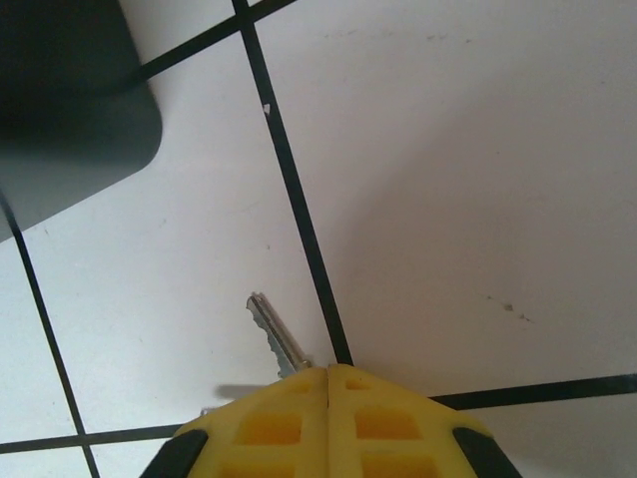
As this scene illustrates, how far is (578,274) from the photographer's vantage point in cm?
7.8

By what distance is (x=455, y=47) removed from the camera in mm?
80

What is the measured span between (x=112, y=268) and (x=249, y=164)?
2.21 inches

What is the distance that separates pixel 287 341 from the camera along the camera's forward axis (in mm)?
101

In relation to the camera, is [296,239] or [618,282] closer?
[618,282]

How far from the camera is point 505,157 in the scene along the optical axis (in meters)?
0.079

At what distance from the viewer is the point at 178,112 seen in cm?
10.3

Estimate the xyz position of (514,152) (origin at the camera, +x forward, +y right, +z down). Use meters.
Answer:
(0.079, 0.039, -0.017)

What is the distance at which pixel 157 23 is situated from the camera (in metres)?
0.102

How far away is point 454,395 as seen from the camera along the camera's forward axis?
89mm

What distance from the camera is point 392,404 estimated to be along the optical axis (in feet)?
0.232

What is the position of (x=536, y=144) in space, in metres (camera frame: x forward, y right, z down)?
(0.077, 0.043, -0.019)

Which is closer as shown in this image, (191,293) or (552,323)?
(552,323)

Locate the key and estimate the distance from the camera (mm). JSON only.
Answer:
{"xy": [276, 337], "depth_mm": 102}

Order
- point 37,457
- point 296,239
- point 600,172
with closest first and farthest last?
point 600,172, point 296,239, point 37,457

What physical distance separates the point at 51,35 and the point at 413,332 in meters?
0.102

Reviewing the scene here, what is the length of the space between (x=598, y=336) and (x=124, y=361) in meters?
0.125

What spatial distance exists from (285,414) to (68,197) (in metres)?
0.088
